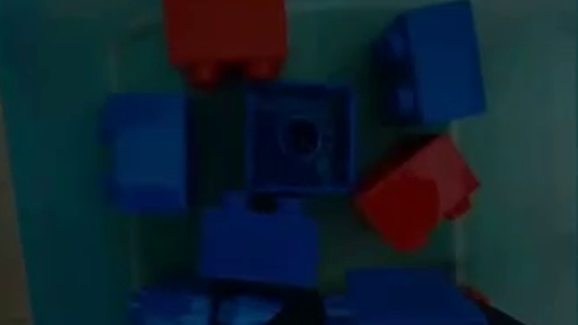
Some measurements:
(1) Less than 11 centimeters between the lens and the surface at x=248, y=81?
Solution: No.
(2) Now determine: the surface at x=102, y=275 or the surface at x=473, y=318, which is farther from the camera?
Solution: The surface at x=102, y=275.
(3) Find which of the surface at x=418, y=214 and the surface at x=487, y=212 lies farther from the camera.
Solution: The surface at x=487, y=212.
